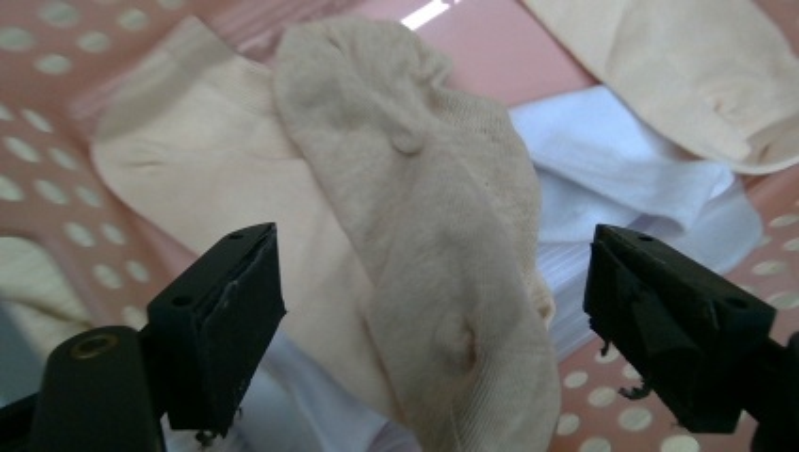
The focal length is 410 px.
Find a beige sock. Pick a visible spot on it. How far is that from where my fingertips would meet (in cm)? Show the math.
Where the fingertips would meet: at (434, 253), depth ≈ 11.4 cm
Beige sock: at (411, 145), depth ≈ 14.7 cm
Ahead = object depth - fingertip depth = 14.7 - 11.4 = 3.3 cm
Right of the fingertips ≈ -0.5 cm
Down from the fingertips ≈ -3.6 cm
Distance = √(ahead² + right² + down²) = √(3.3² + (-0.5)² + (-3.6)²) = 4.9 cm
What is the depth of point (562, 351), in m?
0.16
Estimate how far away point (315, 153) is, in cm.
15.3
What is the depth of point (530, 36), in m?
0.18
